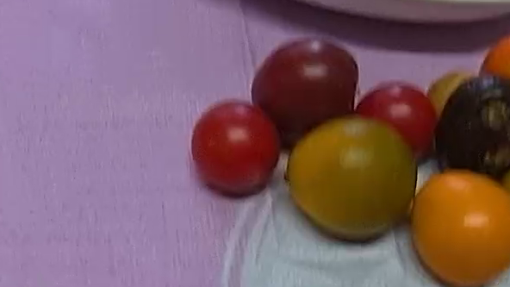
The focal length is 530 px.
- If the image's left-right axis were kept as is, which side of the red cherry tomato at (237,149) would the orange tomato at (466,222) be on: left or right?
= right
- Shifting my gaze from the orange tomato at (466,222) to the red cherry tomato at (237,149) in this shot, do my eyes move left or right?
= left
